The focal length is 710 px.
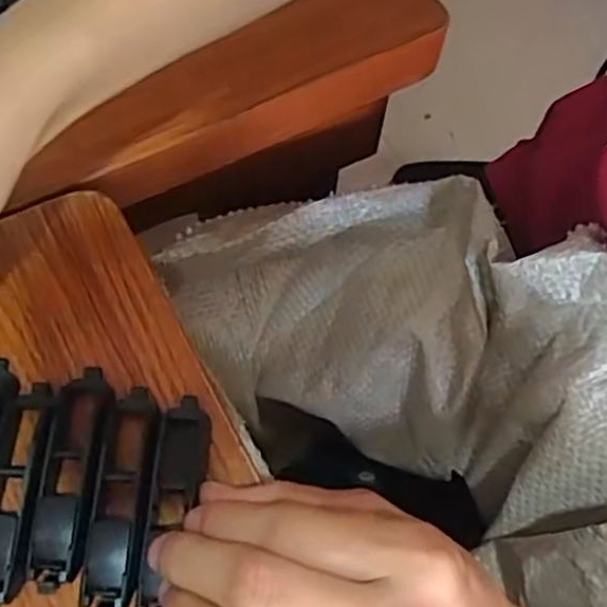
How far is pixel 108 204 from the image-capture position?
30.5 centimetres

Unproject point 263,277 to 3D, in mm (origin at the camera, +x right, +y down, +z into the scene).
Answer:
(-23, -15, 400)

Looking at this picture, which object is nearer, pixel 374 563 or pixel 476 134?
pixel 374 563

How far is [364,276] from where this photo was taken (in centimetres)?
42.3

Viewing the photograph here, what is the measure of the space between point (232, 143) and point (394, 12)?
11.3 cm

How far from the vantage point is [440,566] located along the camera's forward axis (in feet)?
0.643

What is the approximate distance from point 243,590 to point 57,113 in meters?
0.164

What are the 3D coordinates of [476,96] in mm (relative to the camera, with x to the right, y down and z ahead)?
(253, -304, 1043)

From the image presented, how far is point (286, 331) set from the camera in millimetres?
443

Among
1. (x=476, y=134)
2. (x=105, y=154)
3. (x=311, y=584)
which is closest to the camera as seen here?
(x=311, y=584)

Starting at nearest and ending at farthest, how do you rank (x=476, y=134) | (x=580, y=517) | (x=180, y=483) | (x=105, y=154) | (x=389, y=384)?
(x=180, y=483) → (x=105, y=154) → (x=580, y=517) → (x=389, y=384) → (x=476, y=134)

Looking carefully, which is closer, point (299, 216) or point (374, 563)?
point (374, 563)

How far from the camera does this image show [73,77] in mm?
235

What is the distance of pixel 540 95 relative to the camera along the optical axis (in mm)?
1073

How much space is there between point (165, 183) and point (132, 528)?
0.577ft

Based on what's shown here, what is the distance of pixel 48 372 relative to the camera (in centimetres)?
26.8

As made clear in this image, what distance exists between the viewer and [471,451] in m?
0.431

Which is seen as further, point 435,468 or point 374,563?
point 435,468

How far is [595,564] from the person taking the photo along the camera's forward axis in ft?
1.038

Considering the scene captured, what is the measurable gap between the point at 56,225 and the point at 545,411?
9.83 inches

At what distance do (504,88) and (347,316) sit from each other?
751 millimetres

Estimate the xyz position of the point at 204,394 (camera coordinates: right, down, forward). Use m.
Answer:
(-0.038, 0.035, 0.269)

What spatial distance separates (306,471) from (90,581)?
0.471 meters
